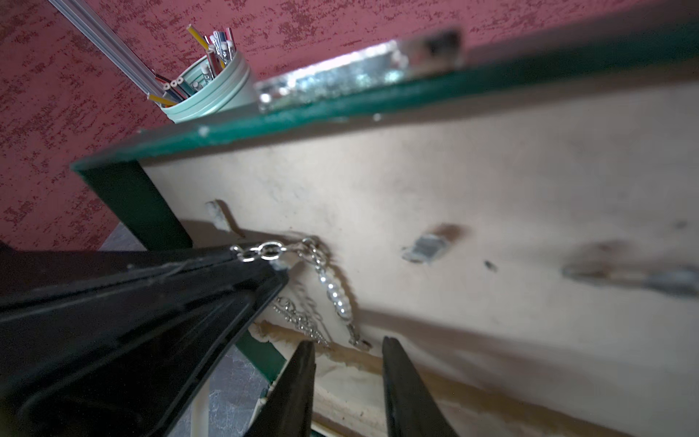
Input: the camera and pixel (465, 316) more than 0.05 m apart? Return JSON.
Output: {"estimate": true}
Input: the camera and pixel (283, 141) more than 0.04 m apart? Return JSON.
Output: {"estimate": true}
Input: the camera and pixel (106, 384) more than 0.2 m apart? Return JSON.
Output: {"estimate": false}
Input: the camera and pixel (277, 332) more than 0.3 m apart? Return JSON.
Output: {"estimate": false}
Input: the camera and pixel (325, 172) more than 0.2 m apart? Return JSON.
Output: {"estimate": false}
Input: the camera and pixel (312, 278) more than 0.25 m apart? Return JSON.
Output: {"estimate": false}
